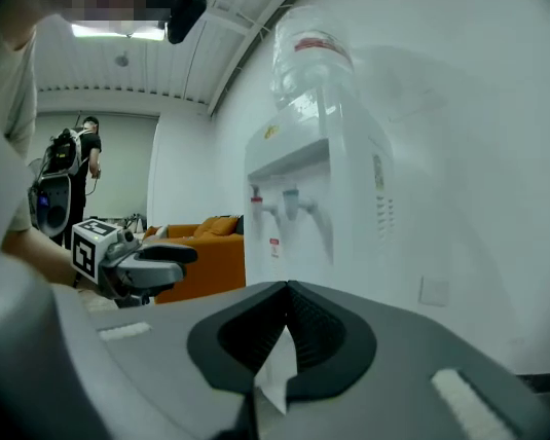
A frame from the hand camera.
Prompt: Farther one, the surface at (198, 93) or the surface at (410, 144)? Tell me briefly.
Response: That's the surface at (198, 93).

Prompt: What's the camera depth reading for the surface at (243, 86)? Tell me briefly.
Response: About 1.56 meters from the camera.

Prompt: If I'm looking through this camera, how far away is the surface at (226, 262)? Tell me briefly.
Response: That's 0.71 meters.

Prompt: Is the surface at (215, 183) nearer than 1.6 meters to the camera or not? Reply YES or NO.
Response: NO

Prompt: What margin of depth does the surface at (179, 137) have over the surface at (420, 183)? Tell me briefly.
Response: The surface at (179, 137) is 2.07 meters farther back.

Prompt: how far apart the surface at (179, 137) and the surface at (420, 183)
Tell me briefly.
Response: Roughly 3.33 meters.

Prompt: Find the real distance, not the image one, between the surface at (243, 86) and the surface at (215, 183). Tell me briefly.
Response: I get 1.46 meters.

